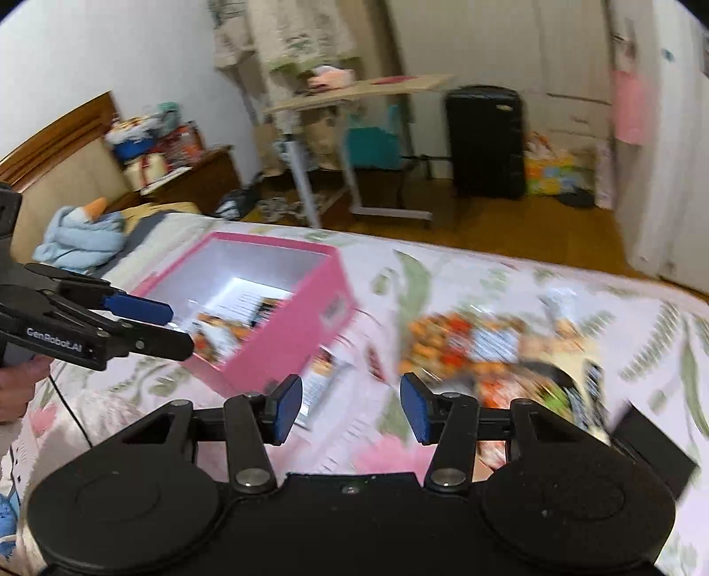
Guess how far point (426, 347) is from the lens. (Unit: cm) Roughly 35.5 cm.
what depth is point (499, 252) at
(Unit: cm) Its depth is about 116.8 cm.
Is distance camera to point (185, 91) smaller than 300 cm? yes
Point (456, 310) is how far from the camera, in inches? Looks like 16.4 in.
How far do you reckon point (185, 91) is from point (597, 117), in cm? Around 213.3 cm, point to point.
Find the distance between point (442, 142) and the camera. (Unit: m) It's about 1.527 m away.
